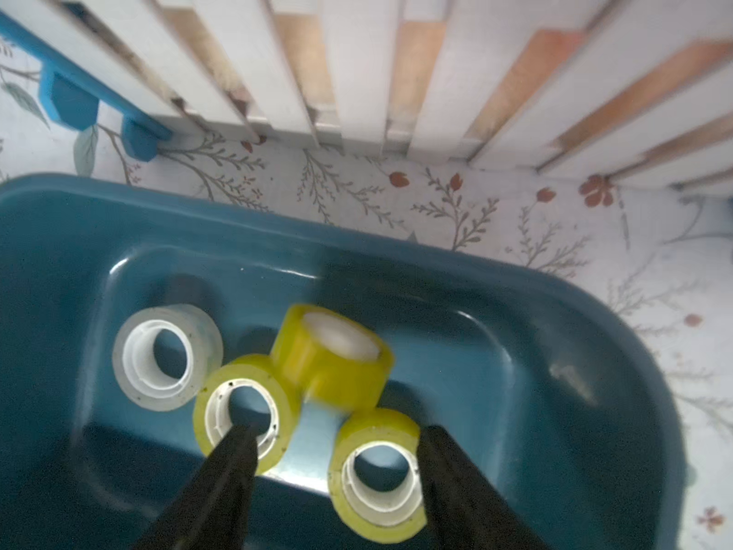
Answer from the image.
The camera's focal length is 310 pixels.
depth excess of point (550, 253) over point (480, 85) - 6 cm.
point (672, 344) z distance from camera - 16 cm.
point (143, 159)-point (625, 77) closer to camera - Point (625, 77).
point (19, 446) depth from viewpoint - 13 cm.
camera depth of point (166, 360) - 15 cm.
